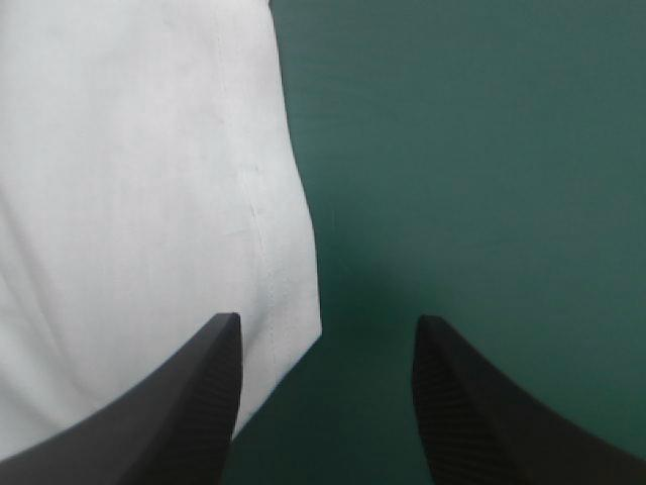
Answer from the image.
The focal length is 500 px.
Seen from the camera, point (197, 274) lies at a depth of 0.17 m.
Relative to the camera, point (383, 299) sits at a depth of 0.18 m.
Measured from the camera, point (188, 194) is 0.18 m away.
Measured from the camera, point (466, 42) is 0.19 m away.
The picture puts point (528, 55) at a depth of 0.19 m.
